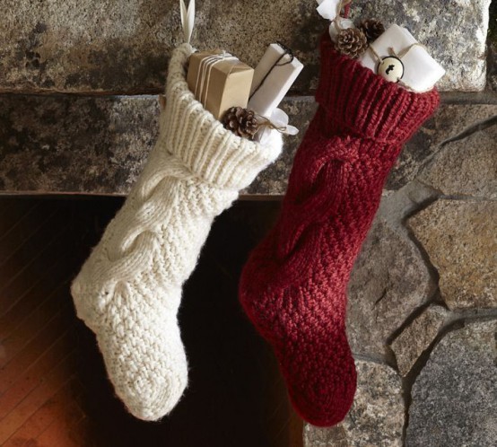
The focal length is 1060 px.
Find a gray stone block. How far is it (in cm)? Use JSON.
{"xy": [385, 288], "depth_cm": 170.4}
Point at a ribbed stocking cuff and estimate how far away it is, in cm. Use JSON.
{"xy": [209, 135], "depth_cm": 134.3}
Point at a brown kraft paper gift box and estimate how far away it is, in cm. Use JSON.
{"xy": [220, 83], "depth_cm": 132.4}
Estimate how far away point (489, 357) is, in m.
1.696
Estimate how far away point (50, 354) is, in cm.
201.4
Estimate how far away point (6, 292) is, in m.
1.994
